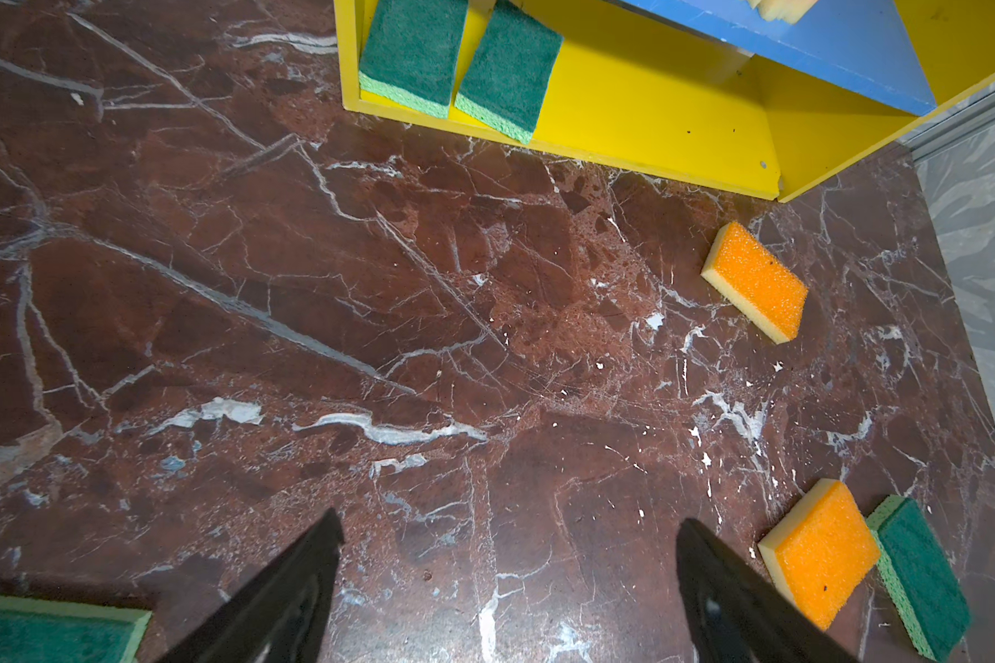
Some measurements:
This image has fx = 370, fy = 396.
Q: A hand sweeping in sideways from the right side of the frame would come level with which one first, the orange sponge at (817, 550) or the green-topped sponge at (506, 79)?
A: the orange sponge
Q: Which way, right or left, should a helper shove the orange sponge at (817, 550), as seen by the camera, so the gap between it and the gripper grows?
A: right
